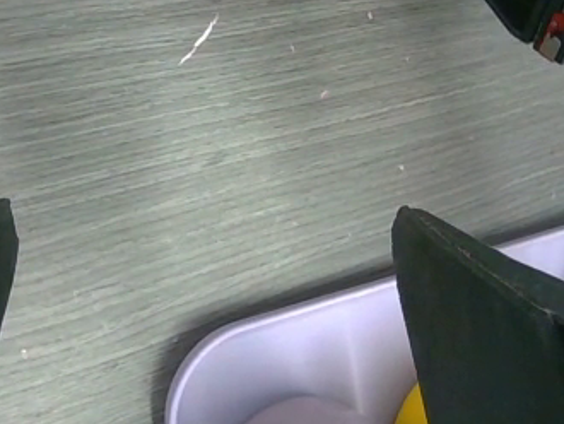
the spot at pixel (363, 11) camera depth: 29.3 centimeters.
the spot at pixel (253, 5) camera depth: 26.6 centimeters.
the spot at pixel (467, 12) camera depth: 32.3 centimeters.
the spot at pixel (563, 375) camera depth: 8.5 centimeters.
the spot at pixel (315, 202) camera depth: 29.3 centimeters.
